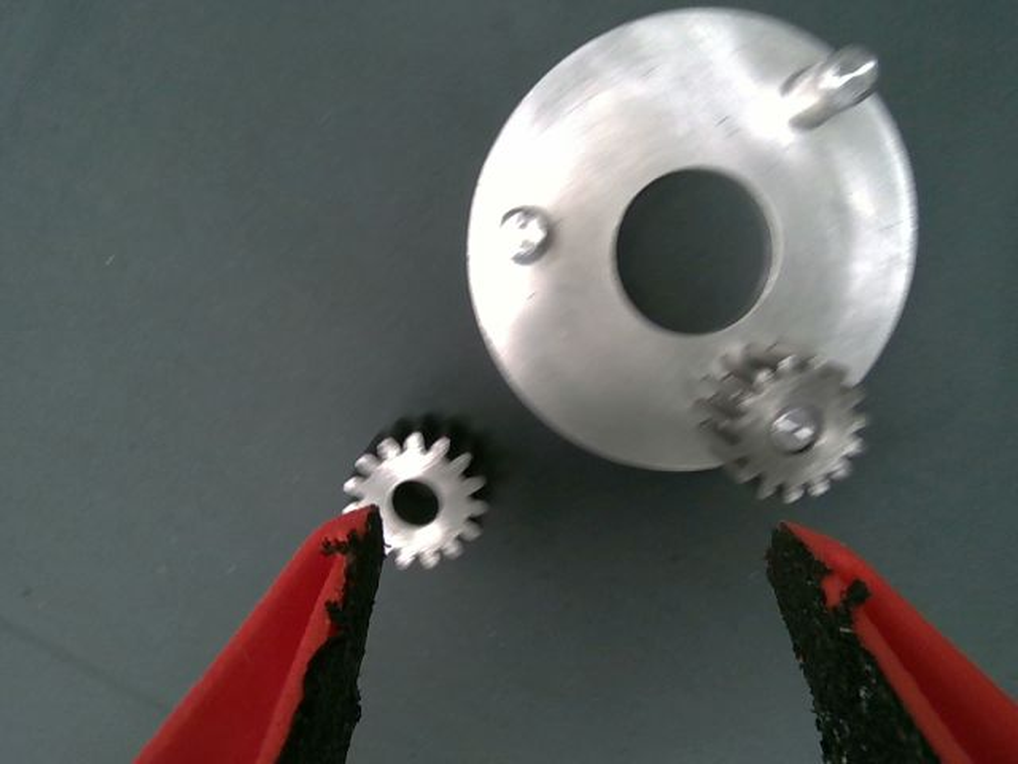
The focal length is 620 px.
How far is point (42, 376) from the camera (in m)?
0.190
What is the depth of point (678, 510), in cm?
20.6
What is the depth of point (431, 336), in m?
0.192
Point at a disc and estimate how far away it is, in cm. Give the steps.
Pixel: (549, 335)
Opposite edges: (492, 351), (887, 112)
Span in the image = √((887 - 492)² + (351 - 112)²) = 462 px
True span ≈ 13.5 cm
Depth = focal length · true span / span in the image = 620 · 13.5 / 462 = 18.1 cm
